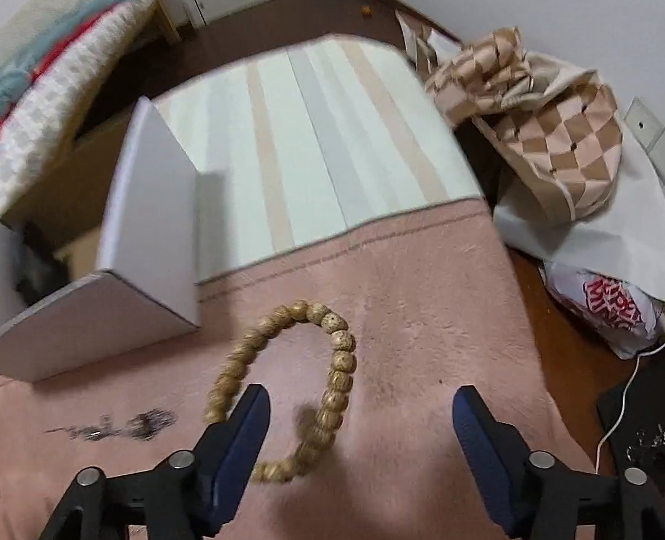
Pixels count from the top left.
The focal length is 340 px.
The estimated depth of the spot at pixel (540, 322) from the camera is 546 mm.
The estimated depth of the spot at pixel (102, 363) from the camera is 172 mm.
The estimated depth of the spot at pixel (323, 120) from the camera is 221 mm.
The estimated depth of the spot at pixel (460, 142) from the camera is 545 mm.
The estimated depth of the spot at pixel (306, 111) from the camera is 229 mm.
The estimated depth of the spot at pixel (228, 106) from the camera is 255 mm.
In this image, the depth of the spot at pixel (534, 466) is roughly 61 mm.
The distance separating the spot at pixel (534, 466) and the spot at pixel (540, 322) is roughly 592 mm.
